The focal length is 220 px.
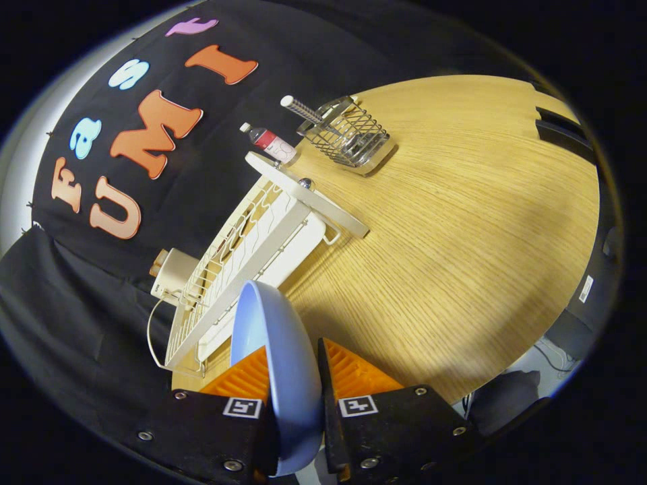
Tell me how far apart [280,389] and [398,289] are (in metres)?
0.109

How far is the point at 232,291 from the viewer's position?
19.7 centimetres

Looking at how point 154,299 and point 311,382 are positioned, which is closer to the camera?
point 311,382

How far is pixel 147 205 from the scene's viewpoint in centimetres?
68.6

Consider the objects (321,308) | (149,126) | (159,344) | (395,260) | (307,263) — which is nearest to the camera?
(395,260)

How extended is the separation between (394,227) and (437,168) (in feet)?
0.268

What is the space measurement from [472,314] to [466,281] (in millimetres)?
24

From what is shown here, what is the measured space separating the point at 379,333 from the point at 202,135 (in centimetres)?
85.5

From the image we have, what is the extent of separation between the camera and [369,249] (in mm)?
195

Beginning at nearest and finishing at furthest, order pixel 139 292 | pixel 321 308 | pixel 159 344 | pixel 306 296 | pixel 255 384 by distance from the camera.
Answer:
1. pixel 255 384
2. pixel 321 308
3. pixel 306 296
4. pixel 159 344
5. pixel 139 292

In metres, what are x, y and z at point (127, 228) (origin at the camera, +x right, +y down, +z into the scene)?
(-0.864, -0.089, 0.692)

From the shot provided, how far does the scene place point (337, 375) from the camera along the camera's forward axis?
9.1 cm

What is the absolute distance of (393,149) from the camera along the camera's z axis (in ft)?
0.828

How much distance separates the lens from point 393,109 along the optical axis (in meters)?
0.327

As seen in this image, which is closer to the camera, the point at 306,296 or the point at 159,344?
the point at 306,296

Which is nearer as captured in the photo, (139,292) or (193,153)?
(193,153)

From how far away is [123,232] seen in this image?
0.695 meters

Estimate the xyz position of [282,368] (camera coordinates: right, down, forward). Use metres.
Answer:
(-0.017, 0.064, 0.082)

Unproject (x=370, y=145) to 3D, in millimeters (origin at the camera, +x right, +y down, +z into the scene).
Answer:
(58, -131, 235)

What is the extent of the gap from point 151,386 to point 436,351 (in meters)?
1.120

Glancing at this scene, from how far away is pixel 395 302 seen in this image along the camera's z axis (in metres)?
0.144

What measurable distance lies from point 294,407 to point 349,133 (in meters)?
0.280

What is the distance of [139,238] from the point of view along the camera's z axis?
29.24 inches
